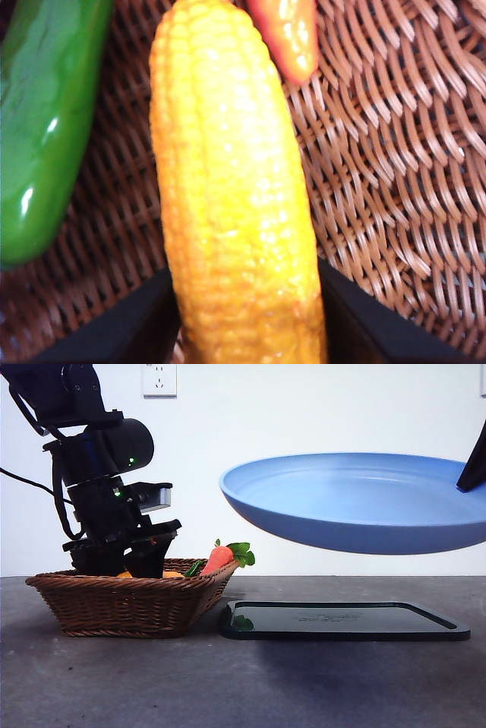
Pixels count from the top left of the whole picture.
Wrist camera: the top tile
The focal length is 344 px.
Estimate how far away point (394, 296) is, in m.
0.143
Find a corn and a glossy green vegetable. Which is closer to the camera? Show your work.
Corn: at (235, 189), depth ≈ 8.0 cm
Glossy green vegetable: at (45, 128), depth ≈ 10.2 cm
Compare the depths: 8.0 < 10.2
Closer: corn
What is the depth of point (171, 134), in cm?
8.5
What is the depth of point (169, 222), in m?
0.087
